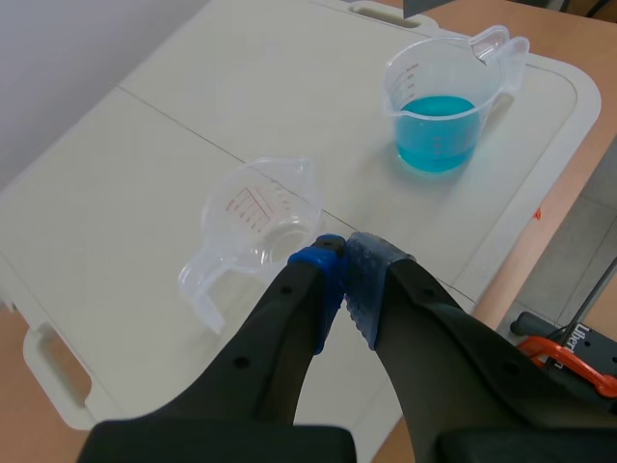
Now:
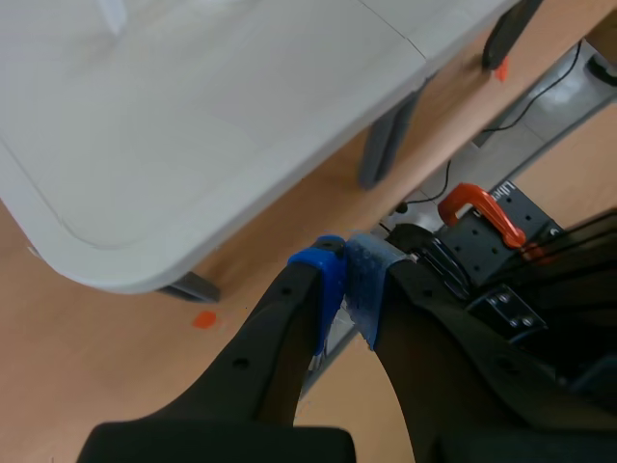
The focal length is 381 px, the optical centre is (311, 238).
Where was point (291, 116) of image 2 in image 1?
[373, 381]
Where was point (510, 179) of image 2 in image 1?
[581, 321]
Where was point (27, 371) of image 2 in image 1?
out of view
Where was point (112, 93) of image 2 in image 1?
hidden
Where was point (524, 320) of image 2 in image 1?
out of view
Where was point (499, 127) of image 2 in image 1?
hidden
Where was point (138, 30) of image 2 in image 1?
[237, 323]
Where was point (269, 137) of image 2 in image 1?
[360, 406]
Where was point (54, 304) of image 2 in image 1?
out of view
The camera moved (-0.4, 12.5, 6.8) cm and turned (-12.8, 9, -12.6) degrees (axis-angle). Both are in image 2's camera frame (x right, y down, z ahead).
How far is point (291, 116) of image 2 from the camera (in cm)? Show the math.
Same point in image 1: (373, 381)
Lens distortion: small
Without the rotation = (373, 381) rotated by (12.8, -9, 12.6) degrees = (290, 293)
Parallax in y = 293 - 116 = 177 px
Pixels from centre = 293 - 238 = 55 px
Depth = (focal length * move down - pixels from centre * move ahead) / parallax = (381 * 12.5 - 55 * 6.8) / 177 = (4762.5 - 374) / 177 = 4388.5 / 177 = 24.8 cm
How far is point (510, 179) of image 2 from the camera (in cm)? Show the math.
Same point in image 1: (581, 321)
Lens distortion: small
Without the rotation = (581, 321) rotated by (12.8, -9, 12.6) degrees = (480, 276)
Parallax in y = 276 - 179 = 97 px
Pixels from centre = 276 - 238 = 38 px
Depth = (focal length * move down - pixels from centre * move ahead) / parallax = (381 * 12.5 - 38 * 6.8) / 97 = (4762.5 - 258.4) / 97 = 4504.1 / 97 = 46.4 cm
